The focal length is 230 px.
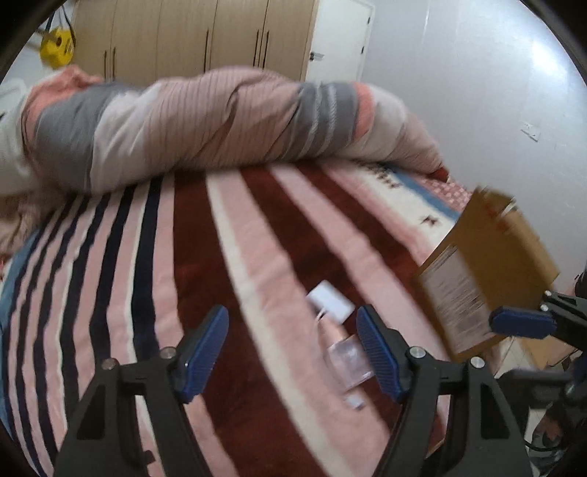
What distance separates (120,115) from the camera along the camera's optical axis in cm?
28.2

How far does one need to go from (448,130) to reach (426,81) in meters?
0.577

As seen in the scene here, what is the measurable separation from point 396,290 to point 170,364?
29.7 centimetres

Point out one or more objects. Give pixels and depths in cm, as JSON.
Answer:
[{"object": "striped blanket", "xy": [220, 275], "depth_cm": 28.0}, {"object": "white adapter", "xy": [332, 301], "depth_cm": 26.0}]

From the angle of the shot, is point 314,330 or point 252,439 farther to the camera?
point 314,330

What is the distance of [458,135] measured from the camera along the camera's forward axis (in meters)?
1.420

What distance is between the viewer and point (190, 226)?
1.137 feet

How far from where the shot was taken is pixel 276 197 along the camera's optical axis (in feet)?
1.395

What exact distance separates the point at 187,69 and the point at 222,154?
157.5cm

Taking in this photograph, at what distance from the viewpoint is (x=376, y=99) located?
45.4cm

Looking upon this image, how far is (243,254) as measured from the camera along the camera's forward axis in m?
0.309

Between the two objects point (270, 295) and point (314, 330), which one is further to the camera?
point (270, 295)

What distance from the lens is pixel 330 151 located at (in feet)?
1.731

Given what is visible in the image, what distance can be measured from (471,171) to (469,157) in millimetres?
119

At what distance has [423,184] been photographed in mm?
587

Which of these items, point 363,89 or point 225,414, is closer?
point 225,414

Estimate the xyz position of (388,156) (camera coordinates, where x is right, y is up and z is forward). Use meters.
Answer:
(0.281, 0.269, 0.578)

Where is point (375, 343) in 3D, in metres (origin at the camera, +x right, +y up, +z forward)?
(0.036, -0.041, 0.086)
